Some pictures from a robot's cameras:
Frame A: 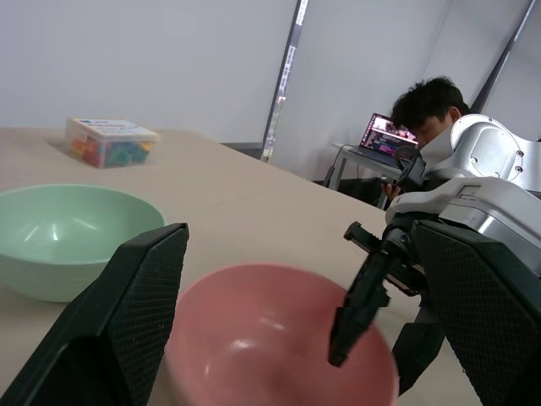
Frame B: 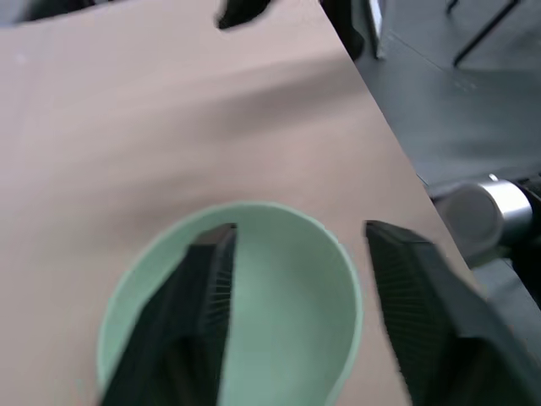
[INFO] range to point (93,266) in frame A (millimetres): 221
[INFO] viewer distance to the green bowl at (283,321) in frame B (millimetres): 207
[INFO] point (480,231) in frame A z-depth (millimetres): 143
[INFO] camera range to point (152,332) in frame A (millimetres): 74
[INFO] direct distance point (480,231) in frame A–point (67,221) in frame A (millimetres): 329
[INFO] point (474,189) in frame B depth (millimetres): 390
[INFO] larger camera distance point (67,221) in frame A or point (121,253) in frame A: point (67,221) in frame A
